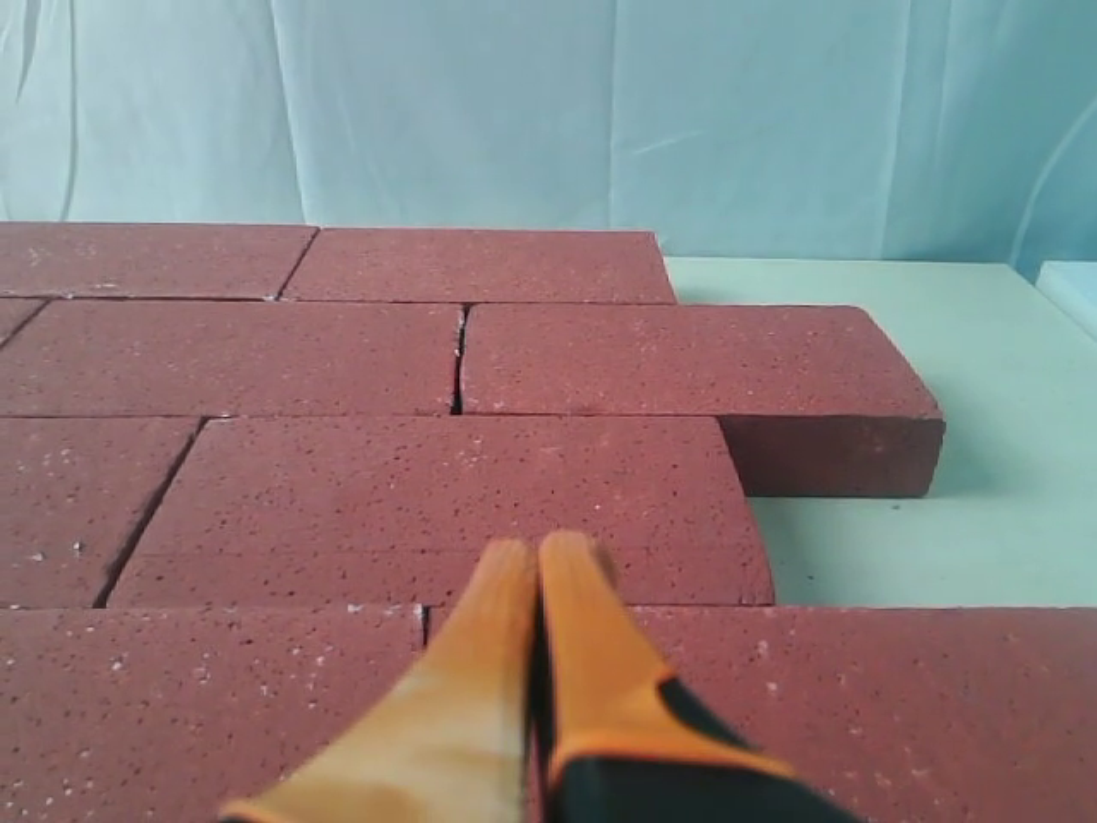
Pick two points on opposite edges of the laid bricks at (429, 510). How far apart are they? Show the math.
Real span ~ 23.4 cm
Opposite edges: (156, 511), (747, 510)
Apparent span = sqrt((747 - 156)**2 + (511 - 510)**2) = 591 px
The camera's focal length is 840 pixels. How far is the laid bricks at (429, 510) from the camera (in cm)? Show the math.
Depth = focal length * real span / apparent span = 840 * 23.4 / 591 = 33.3 cm
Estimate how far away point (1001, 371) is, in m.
0.54
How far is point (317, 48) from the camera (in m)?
0.64
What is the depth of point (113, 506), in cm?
33.6
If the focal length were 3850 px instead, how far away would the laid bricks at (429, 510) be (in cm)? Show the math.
Depth = focal length * real span / apparent span = 3850 * 23.4 / 591 = 152.4 cm
